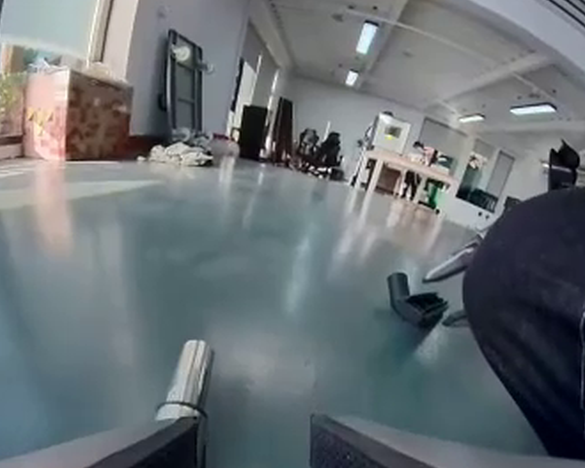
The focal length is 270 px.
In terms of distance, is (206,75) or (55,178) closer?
(55,178)

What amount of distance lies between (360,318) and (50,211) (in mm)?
737

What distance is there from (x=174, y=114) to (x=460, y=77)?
531.6 cm

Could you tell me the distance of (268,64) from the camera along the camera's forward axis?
19.123 ft

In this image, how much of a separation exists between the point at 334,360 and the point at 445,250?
107.2 cm

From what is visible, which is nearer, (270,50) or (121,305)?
(121,305)

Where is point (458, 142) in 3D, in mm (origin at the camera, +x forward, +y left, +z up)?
(6813, -4444, 2571)

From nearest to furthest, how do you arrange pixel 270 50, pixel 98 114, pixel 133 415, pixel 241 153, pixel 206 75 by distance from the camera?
1. pixel 133 415
2. pixel 98 114
3. pixel 206 75
4. pixel 241 153
5. pixel 270 50

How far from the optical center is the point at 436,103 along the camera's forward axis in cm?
634.9

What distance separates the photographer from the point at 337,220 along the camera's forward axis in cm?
108.3

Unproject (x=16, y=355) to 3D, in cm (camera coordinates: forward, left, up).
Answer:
(17.1, 27.9, -11.1)

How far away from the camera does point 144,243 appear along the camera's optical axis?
477 mm

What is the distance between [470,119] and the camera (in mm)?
6195

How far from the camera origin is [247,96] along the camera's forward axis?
17.006 feet

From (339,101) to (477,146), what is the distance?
3858 mm

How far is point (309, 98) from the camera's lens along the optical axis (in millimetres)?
7171

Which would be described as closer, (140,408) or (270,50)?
(140,408)

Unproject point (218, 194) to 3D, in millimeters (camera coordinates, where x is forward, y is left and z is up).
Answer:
(1048, 287, 164)

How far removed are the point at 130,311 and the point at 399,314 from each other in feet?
1.436

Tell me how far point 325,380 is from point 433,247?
3.466 feet

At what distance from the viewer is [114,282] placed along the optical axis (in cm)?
33.5

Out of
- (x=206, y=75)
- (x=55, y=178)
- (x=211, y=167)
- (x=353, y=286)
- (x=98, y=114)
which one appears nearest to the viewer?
(x=353, y=286)

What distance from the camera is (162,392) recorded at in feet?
0.656
